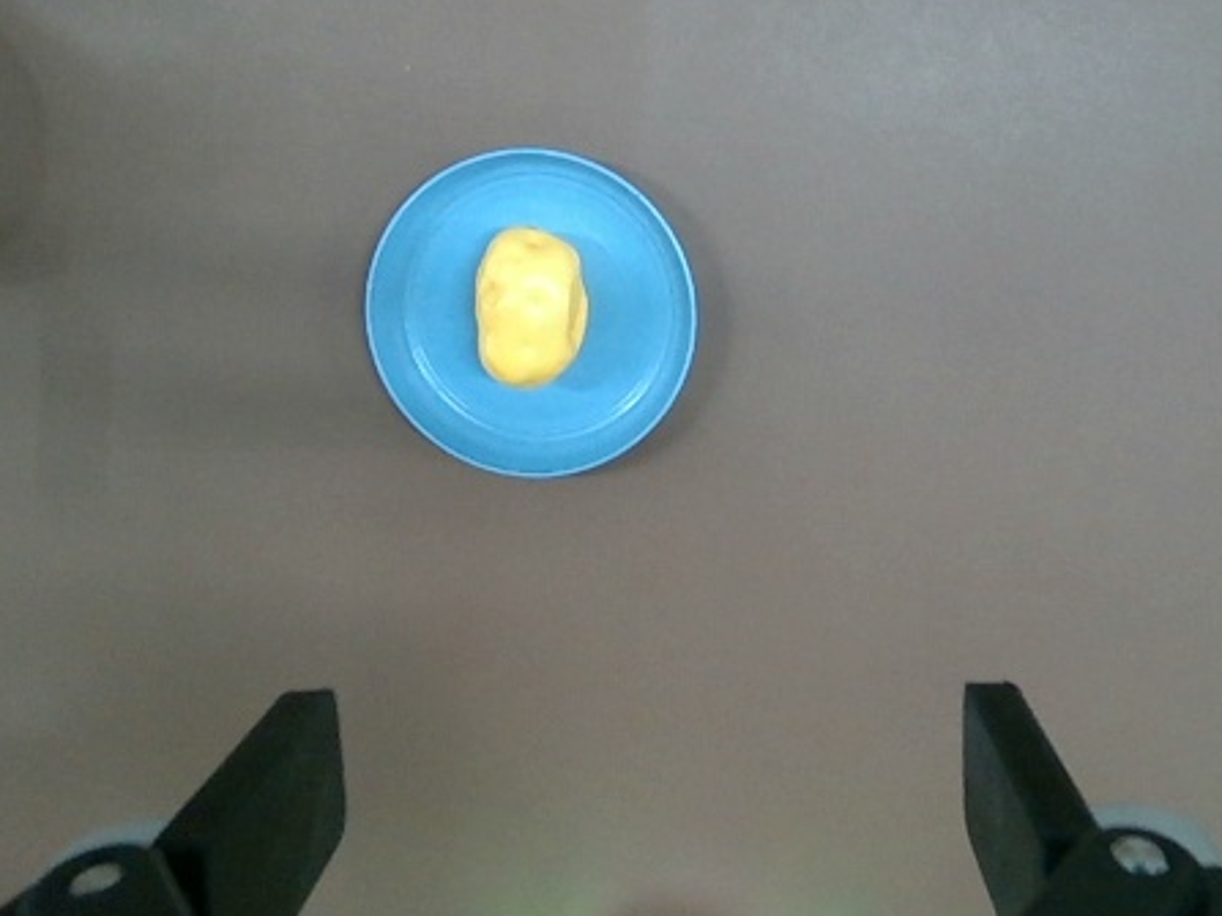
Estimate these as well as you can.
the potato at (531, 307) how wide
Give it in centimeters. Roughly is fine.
The potato at (531, 307): about 6 centimeters.

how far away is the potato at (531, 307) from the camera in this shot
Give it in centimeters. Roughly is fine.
About 59 centimeters from the camera.

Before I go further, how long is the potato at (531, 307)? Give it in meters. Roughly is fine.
Probably 0.09 meters.

